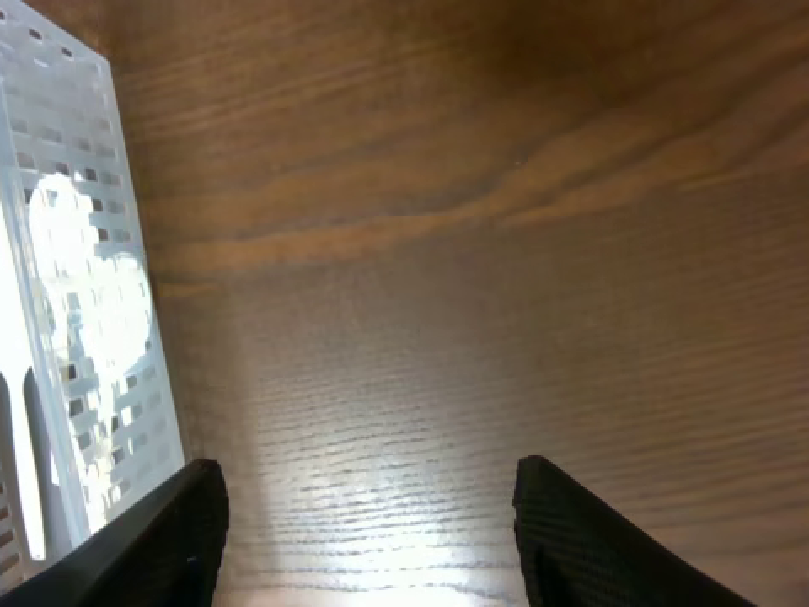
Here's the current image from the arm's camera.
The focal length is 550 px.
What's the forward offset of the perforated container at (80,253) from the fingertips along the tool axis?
approximately 15 cm
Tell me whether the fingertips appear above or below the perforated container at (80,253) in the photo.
below
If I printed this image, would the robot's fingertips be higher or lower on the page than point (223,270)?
lower
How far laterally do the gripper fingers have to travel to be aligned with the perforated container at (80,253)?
left by 12 cm
